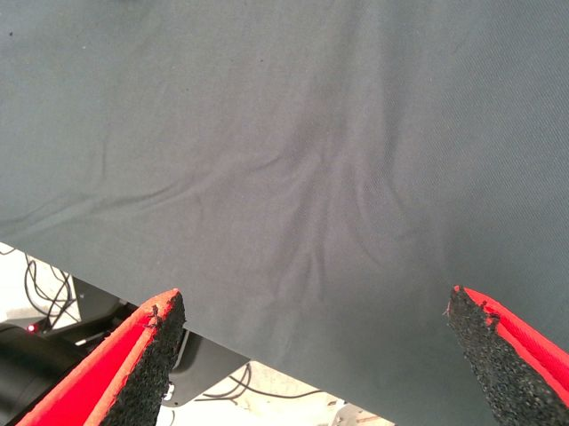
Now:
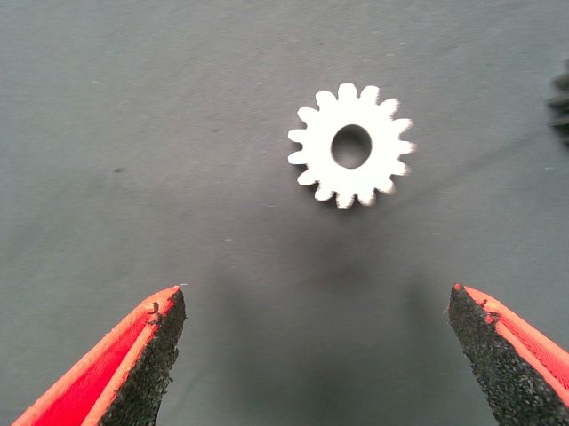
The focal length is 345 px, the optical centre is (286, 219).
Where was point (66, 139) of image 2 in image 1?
out of view
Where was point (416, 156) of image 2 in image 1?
out of view
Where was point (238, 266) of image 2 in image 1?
[96, 62]
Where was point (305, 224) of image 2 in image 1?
[119, 15]
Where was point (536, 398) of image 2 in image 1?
on the gripper
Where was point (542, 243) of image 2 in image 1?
out of view
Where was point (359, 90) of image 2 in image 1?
out of view
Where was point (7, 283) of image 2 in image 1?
out of view
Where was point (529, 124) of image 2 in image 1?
out of view
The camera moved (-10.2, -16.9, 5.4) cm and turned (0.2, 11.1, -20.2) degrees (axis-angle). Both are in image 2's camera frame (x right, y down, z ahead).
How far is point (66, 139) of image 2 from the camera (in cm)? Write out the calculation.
Same point in image 1: out of view, so can't triangulate
Estimated depth ≈ 14.3 cm
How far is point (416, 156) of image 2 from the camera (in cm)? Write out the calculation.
Same point in image 1: out of view, so can't triangulate
Estimated depth ≈ 13.9 cm
